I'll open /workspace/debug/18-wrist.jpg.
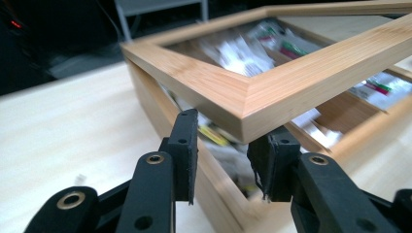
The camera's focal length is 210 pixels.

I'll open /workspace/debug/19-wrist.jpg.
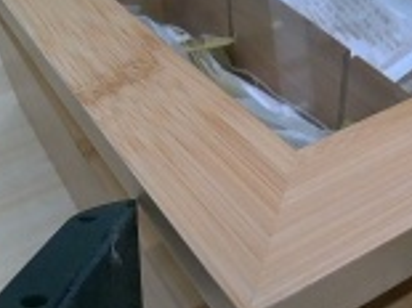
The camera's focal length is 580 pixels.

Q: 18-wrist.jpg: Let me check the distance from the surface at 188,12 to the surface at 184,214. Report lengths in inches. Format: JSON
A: {"estimate_in": 95.6}
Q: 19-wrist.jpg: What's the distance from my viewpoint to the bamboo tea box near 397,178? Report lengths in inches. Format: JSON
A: {"estimate_in": 3.3}
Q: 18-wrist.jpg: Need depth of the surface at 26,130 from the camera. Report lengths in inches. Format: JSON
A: {"estimate_in": 10.7}
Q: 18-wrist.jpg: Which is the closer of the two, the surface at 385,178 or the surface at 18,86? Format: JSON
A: {"estimate": "surface at 385,178"}
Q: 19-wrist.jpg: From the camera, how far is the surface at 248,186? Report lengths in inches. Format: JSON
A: {"estimate_in": 3.4}
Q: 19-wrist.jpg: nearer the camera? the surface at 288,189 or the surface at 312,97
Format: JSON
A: {"estimate": "surface at 288,189"}
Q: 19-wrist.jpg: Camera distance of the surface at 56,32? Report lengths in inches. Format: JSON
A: {"estimate_in": 5.9}
